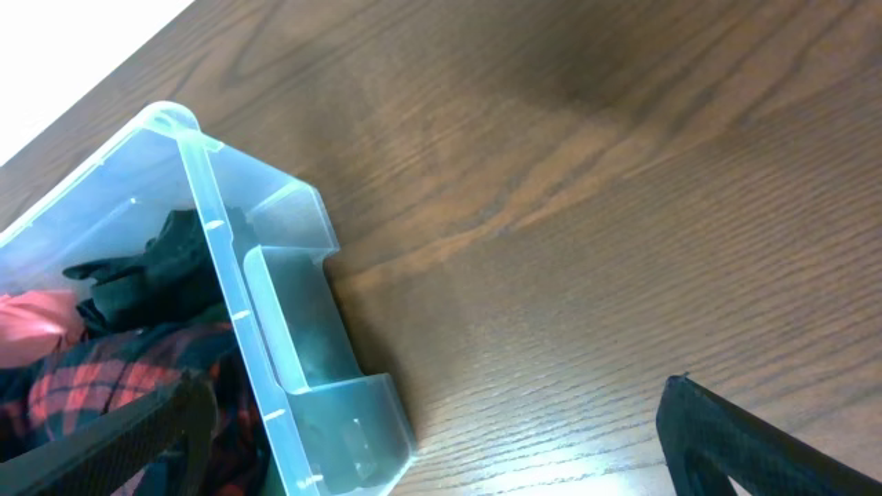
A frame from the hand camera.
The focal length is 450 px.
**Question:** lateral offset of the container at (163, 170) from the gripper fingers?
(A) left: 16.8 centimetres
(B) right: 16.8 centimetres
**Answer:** (A) left: 16.8 centimetres

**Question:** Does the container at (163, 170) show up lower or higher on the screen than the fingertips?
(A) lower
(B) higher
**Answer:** (B) higher

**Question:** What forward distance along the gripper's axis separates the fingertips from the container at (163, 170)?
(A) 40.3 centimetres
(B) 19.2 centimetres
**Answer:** (B) 19.2 centimetres

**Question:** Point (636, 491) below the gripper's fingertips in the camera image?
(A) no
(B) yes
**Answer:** (B) yes

